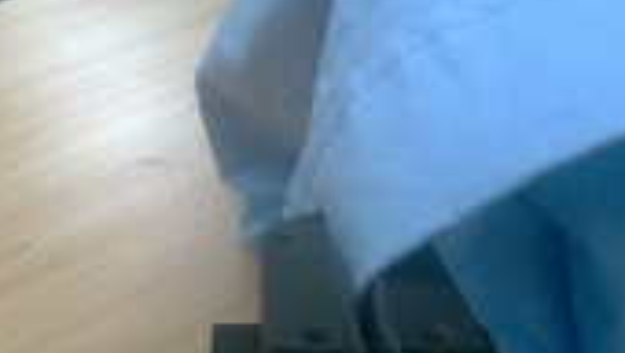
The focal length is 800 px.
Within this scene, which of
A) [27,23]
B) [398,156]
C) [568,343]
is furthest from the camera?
[27,23]

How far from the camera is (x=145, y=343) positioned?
261 millimetres

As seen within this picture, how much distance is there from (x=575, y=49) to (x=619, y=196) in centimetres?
8.2

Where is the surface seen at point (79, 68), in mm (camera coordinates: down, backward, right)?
(-52, -381, -112)

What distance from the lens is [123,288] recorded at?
0.279 meters

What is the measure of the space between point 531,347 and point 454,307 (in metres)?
0.117

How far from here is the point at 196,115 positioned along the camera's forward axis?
0.347 metres

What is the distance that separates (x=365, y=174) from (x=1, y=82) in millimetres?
316

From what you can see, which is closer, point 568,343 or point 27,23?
point 568,343

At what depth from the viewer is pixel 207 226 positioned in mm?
298

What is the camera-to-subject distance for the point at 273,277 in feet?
0.298

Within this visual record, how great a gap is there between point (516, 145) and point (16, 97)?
1.042ft

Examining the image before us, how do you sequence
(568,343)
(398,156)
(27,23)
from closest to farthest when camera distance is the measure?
(398,156) → (568,343) → (27,23)

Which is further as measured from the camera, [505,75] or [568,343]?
[568,343]

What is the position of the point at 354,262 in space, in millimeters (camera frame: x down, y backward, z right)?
(11, -97, 5)

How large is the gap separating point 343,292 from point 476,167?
0.022m

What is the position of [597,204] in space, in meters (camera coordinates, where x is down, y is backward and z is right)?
(0.006, -0.177, 0.062)

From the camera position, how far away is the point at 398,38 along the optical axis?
115 millimetres

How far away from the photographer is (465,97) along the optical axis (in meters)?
0.101

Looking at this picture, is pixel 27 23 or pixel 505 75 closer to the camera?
pixel 505 75

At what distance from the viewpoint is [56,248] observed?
0.295 metres

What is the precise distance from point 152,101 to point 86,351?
135mm

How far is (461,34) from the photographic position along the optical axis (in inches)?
4.32
